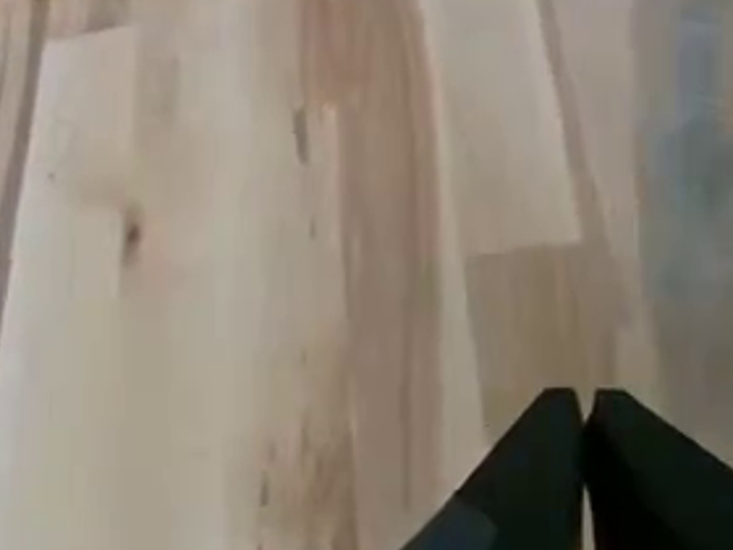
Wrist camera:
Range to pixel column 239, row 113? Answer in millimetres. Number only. 369
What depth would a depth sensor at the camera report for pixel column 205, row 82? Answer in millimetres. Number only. 382
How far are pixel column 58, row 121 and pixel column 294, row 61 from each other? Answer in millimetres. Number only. 105
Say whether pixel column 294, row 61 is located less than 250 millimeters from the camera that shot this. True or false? false
